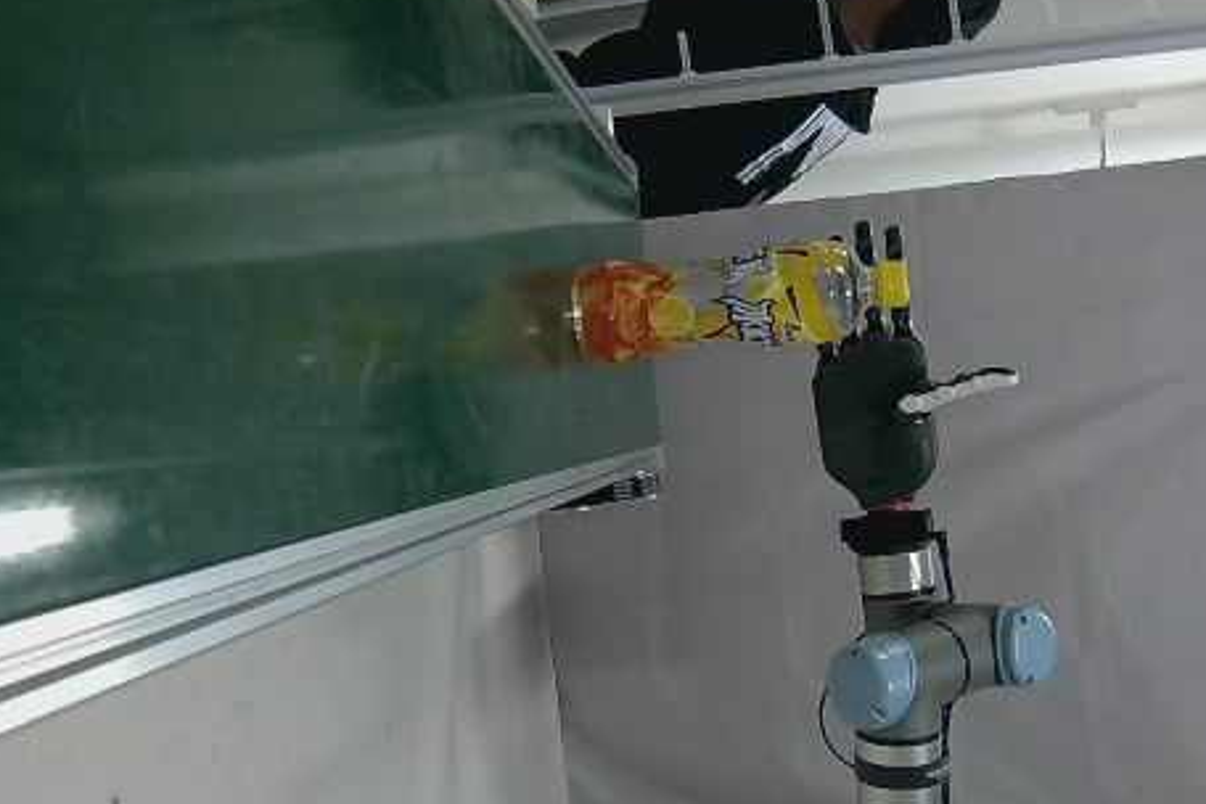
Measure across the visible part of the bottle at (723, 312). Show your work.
Actual size ≈ 5.8 cm
Edge pixels: (718, 261), (726, 343)
Apparent size = √((726 − 718)² + (343 − 261)²) = 82 px
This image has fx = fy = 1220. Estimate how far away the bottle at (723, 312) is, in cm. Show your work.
Distance from the camera = focal length × actual size / apparent size = 1220 × 5.8 / 82 = 86.3 cm
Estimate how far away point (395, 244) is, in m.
0.433
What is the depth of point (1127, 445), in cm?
144.7
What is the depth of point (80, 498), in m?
0.229
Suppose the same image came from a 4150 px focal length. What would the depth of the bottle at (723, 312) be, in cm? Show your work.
Distance from the camera = focal length × actual size / apparent size = 4150 × 5.8 / 82 = 293.5 cm
